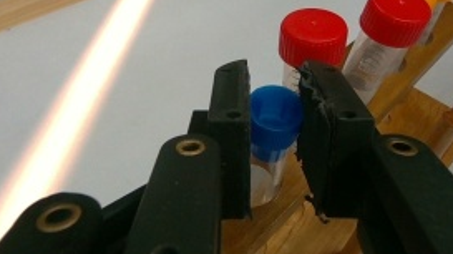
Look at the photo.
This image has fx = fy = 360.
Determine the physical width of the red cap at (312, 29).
Maybe 1.7 cm.
